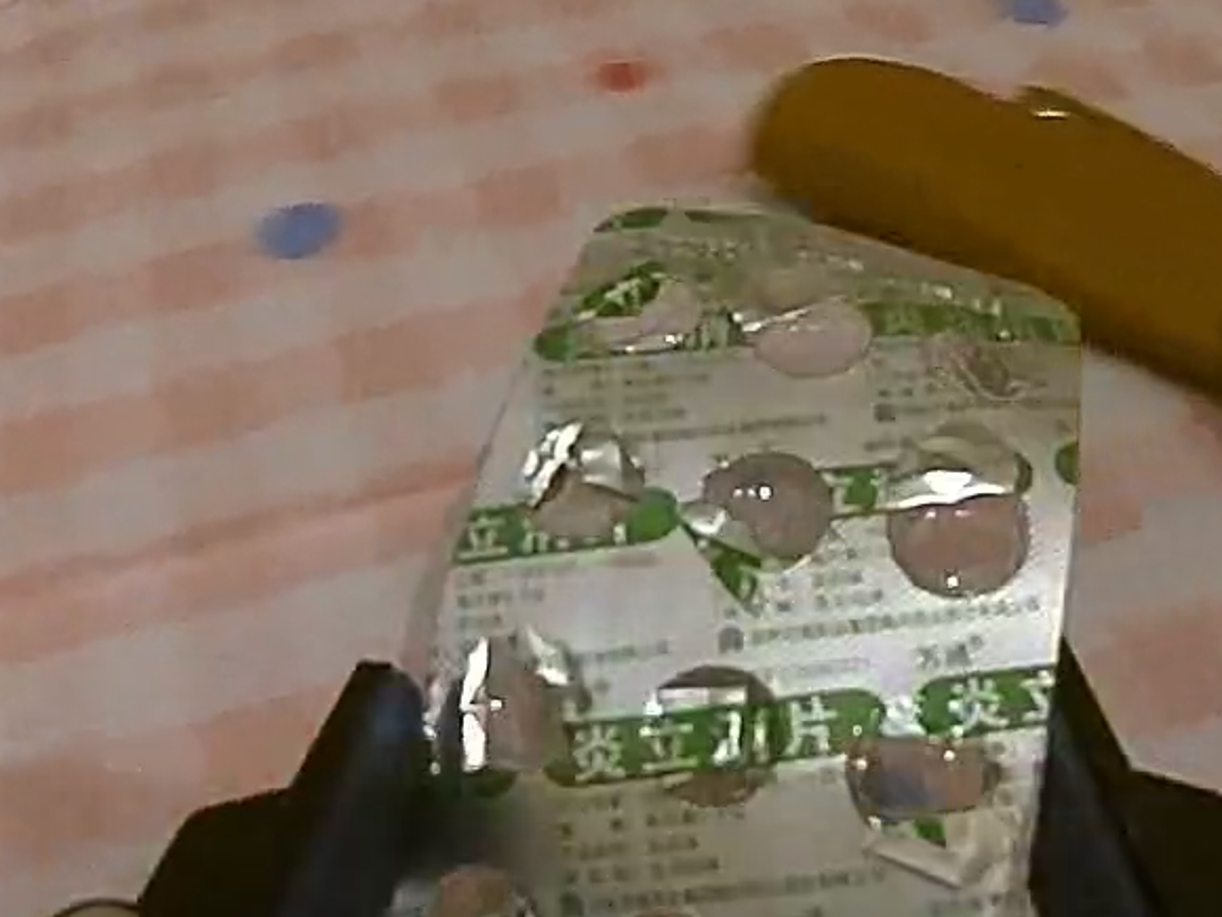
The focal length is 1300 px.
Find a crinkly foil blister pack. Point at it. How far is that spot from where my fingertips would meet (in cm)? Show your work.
Where the fingertips would meet: at (706, 712), depth ≈ 13.1 cm
Crinkly foil blister pack: at (755, 639), depth ≈ 11.3 cm
Ahead = object depth - fingertip depth = 11.3 - 13.1 = -1.8 cm
Right of the fingertips ≈ 0.4 cm
Down from the fingertips ≈ -1.1 cm
Total distance = √(ahead² + right² + down²) = √((-1.8)² + 0.4² + (-1.1)²) = 2.1 cm
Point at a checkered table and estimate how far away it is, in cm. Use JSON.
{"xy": [81, 302], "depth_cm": 20.4}
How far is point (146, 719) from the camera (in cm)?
15.3
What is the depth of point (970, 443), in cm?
12.3
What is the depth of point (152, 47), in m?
0.255
